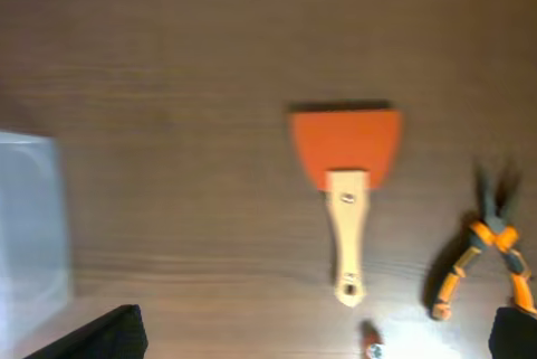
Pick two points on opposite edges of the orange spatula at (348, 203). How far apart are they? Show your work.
Physical span ≈ 18.2 cm
Endpoints: (345, 110), (352, 305)
Span in the image = √((352 − 345)² + (305 − 110)²) = 195 px
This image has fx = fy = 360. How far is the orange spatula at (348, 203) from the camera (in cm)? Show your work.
Depth = focal length × physical span ÷ span in the image = 360 × 18.2 ÷ 195 = 33.6 cm
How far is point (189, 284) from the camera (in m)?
0.356
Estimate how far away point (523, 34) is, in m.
0.338
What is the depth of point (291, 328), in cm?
36.4
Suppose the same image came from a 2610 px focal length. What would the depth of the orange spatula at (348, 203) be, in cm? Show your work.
Depth = focal length × physical span ÷ span in the image = 2610 × 18.2 ÷ 195 = 243.6 cm
